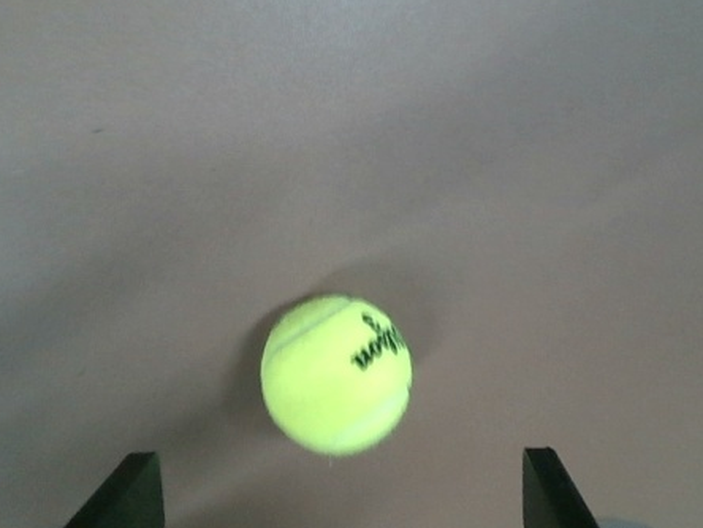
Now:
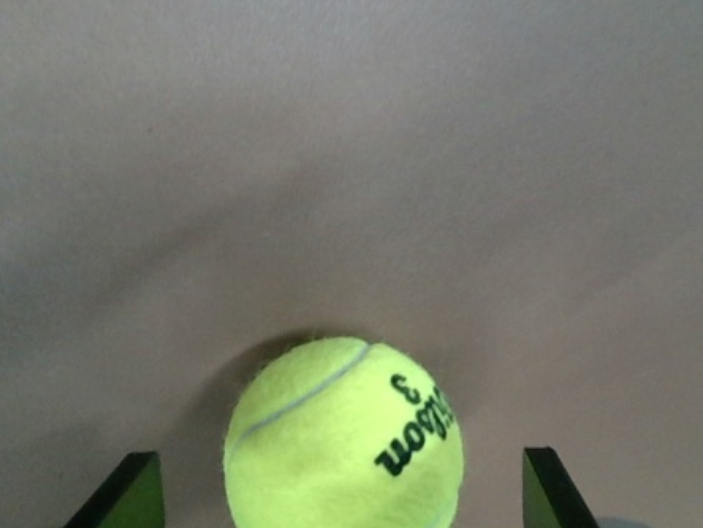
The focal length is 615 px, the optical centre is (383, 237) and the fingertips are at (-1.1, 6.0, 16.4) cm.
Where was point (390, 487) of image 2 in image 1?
[360, 377]
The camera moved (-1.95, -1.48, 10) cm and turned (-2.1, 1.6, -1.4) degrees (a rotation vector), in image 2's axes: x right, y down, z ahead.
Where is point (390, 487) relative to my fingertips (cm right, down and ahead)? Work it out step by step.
Match in image 1: (360, 377)
Lens distortion: small
With the camera's turn undone = (360, 377) rotated by (2.1, -1.6, 1.4) degrees = (340, 353)
Parallax in y = 353 - 487 = -134 px
Pixels from centre = 353 - 237 = 116 px
Depth = (focal length * move down - pixels from centre * move ahead) / parallax = (615 * (-1.48) - 116 * 10) / (-134) = (-910.2 - 1160) / (-134) = -2070.2 / (-134) = 15.4 cm
Right of the camera = (x - centre x) * depth / focal length = (390 - 383) * 15.4 / 615 = 0.2 cm
Down from the camera = (y - centre y) * depth / focal length = (487 - 237) * 15.4 / 615 = 6.3 cm
From the fingertips = (right, down, depth) - fingertips = (0.2, 6.3, 15.4) - (-1.1, 6.0, 16.4) = (1.3, 0.3, -1.0) cm
Would closing now pinch that exact spot? yes
